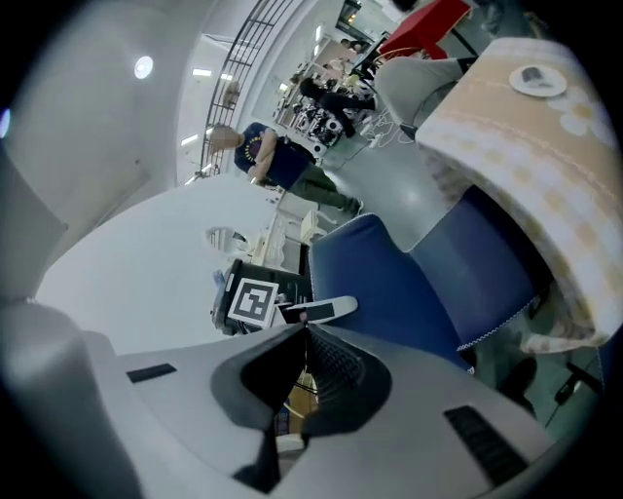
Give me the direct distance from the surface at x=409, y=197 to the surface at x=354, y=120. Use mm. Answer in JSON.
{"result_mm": 2800}
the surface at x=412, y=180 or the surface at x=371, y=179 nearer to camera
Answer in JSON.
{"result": "surface at x=412, y=180"}
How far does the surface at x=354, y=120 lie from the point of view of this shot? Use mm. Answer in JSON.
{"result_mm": 2438}
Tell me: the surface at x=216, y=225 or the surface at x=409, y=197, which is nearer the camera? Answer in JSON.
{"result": "surface at x=409, y=197"}
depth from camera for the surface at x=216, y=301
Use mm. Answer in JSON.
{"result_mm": 902}
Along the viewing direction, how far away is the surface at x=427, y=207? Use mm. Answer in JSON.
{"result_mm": 840}
